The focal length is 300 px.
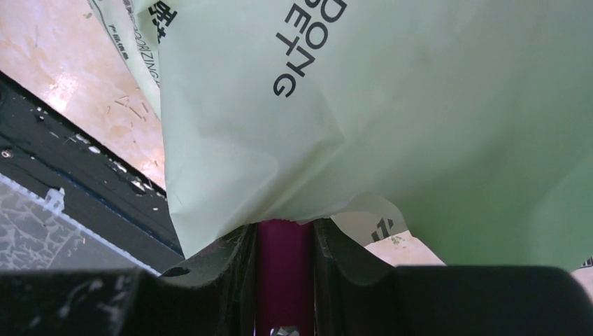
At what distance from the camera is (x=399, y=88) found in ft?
0.315

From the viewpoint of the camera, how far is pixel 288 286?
0.348ft

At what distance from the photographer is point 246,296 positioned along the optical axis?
8.6cm

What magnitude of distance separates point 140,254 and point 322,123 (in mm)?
398

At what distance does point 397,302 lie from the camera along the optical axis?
3.7 centimetres

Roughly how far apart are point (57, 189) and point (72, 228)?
6.3 cm

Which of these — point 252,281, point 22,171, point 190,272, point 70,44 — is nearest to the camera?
point 190,272

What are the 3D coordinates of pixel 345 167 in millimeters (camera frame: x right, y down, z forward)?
(17, -1, 104)

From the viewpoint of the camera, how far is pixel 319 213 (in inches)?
4.41

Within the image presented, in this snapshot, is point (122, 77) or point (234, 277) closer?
point (234, 277)

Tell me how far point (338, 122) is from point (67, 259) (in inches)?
19.12

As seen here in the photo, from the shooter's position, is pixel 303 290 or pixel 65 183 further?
pixel 65 183

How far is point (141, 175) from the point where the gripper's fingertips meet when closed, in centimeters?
26.7

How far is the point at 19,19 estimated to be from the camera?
10.71 inches

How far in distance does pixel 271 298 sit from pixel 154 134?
0.272m

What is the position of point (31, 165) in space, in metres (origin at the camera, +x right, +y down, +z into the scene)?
(-0.307, -0.005, 0.345)

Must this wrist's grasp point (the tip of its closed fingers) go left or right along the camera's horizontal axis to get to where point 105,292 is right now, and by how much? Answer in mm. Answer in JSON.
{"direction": "left", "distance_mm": 17}

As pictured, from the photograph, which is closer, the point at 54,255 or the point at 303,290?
the point at 303,290

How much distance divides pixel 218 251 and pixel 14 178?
1.354ft

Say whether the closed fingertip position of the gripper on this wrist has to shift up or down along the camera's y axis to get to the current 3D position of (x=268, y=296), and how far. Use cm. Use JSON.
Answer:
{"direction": "down", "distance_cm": 2.4}

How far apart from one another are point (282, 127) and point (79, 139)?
1.076 ft

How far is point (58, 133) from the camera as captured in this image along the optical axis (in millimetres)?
327

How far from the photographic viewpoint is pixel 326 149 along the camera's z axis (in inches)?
4.06

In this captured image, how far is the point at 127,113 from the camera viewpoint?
0.311 metres

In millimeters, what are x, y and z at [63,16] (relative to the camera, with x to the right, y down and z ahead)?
(-209, -138, 268)

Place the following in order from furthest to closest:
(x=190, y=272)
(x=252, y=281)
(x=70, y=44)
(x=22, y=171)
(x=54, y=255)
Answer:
(x=54, y=255)
(x=22, y=171)
(x=70, y=44)
(x=252, y=281)
(x=190, y=272)

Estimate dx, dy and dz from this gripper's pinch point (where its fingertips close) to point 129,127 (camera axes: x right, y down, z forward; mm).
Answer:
(-174, -66, 170)
